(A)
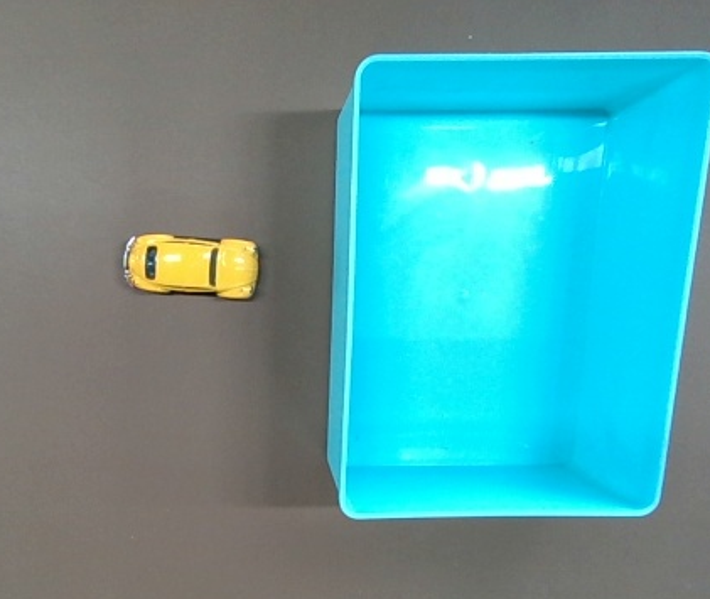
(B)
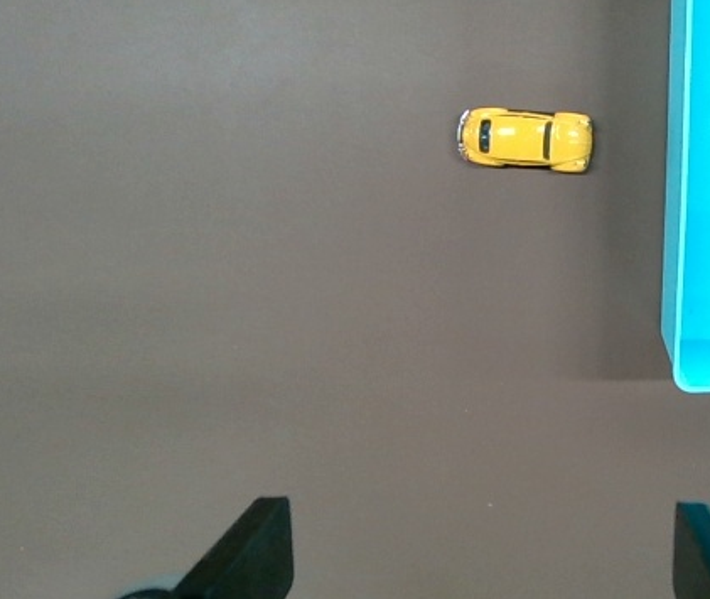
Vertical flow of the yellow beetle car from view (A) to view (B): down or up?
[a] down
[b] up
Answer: b
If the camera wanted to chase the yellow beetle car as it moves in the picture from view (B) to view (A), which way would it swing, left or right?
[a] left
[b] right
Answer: a
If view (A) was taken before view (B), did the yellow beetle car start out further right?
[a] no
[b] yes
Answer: a
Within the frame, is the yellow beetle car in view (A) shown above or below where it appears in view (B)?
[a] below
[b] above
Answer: a
